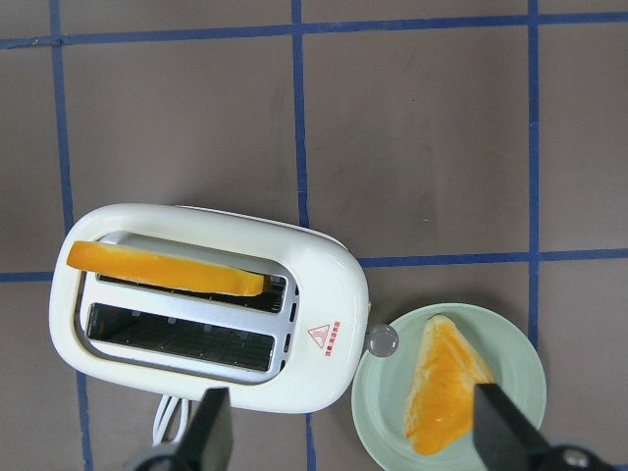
- the grey knob at 381,339 camera distance: 336 millimetres
- camera-to-surface at 381,40 distance: 458 millimetres
- the surface at 191,50 depth: 459 millimetres
- depth reading for the surface at 513,262: 477 millimetres
- camera-to-surface at 83,364 distance: 315 millimetres
